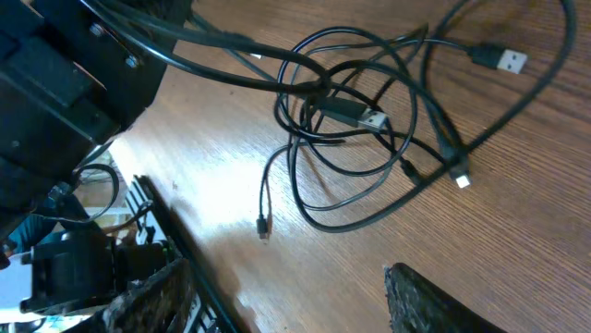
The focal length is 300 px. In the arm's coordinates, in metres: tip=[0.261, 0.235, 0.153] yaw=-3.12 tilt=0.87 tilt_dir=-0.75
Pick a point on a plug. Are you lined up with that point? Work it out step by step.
Plug: pixel (491, 55)
Spot straight below the gripper: (439, 236)
Gap right in the image: about 0.042 m
Gap up in the image: about 0.124 m
Image right, in the arm's axes = (cos(yaw), sin(yaw)) = (cos(-3.12), sin(-3.12)) = (-1.000, -0.022)
Image up, in the arm's axes = (-sin(yaw), cos(yaw)) = (0.022, -1.000)
Move = gap right * image right + gap up * image up = 0.042 * (-1.000, -0.022) + 0.124 * (0.022, -1.000) = (-0.039, -0.125) m
New position = tip + move = (0.261, 0.235) + (-0.039, -0.125) = (0.222, 0.110) m
Distance to move = sqrt((-0.039)^2 + (-0.125)^2) = 0.131 m
Lined up (within 0.02 m)? 0.131 >= 0.02, so no
